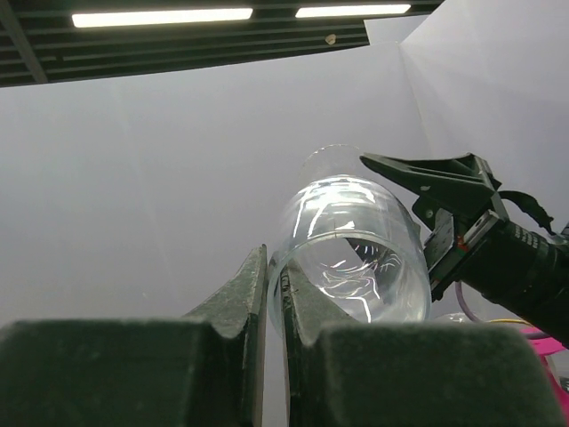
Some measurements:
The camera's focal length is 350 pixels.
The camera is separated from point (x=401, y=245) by 5.1 inches.
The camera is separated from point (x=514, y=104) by 31.0 inches.
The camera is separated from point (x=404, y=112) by 40.4 inches.
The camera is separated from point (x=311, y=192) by 6.3 inches.
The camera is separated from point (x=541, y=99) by 28.9 inches.
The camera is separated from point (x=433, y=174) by 8.9 inches.
